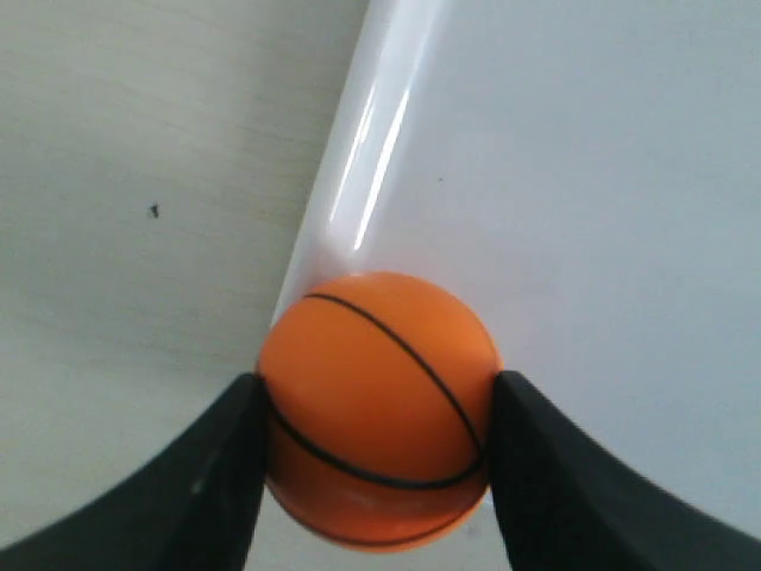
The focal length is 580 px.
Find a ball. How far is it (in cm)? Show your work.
Location: (378, 406)
Endpoints: (270, 397), (488, 425)
Size in pixels = sqrt((488 - 270)**2 + (425 - 397)**2) = 220 px
Physical size ~ 4.2 cm
Depth = focal length * physical size / size in pixels = 580 * 4.2 / 220 = 11.1 cm
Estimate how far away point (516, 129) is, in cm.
14.9
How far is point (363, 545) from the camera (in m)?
0.110
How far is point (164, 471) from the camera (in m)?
0.081
